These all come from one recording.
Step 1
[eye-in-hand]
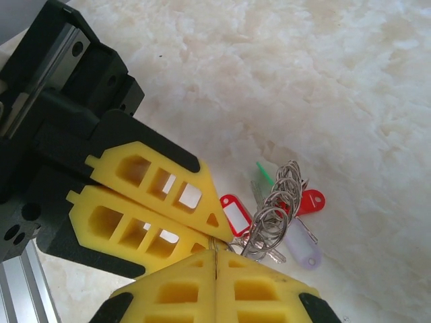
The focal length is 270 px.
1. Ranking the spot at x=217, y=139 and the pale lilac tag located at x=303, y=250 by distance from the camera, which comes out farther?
The spot at x=217, y=139
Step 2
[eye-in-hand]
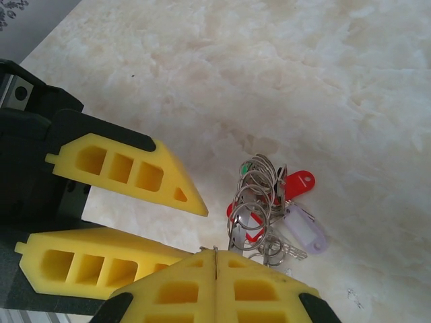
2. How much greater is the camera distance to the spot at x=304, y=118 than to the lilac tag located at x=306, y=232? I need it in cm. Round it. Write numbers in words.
Four centimetres
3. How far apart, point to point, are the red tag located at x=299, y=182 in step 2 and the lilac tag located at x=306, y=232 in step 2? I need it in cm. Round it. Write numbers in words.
Five centimetres
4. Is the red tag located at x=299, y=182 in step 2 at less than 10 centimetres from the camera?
No
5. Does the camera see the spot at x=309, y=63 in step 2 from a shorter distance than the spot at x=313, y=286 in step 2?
No
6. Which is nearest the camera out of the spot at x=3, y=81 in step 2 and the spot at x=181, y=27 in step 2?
The spot at x=3, y=81 in step 2
